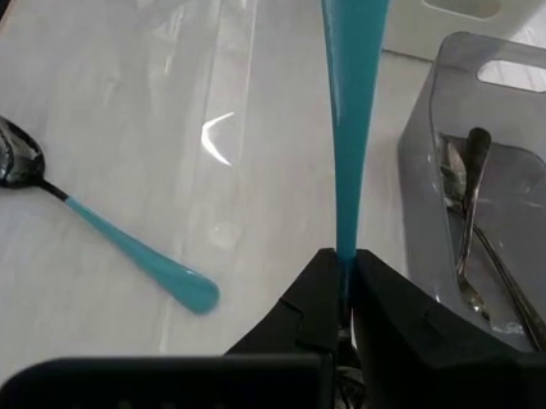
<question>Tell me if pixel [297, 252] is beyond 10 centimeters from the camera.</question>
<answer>Yes</answer>
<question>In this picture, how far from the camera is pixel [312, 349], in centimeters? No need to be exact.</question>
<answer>Approx. 6 centimeters</answer>
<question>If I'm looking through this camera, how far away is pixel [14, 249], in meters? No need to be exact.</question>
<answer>Approx. 0.22 meters</answer>
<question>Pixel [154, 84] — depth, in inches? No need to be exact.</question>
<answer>Approx. 11 inches</answer>
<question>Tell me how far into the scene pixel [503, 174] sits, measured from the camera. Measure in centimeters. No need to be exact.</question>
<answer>Approx. 29 centimeters</answer>
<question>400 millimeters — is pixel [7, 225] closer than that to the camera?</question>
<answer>Yes</answer>
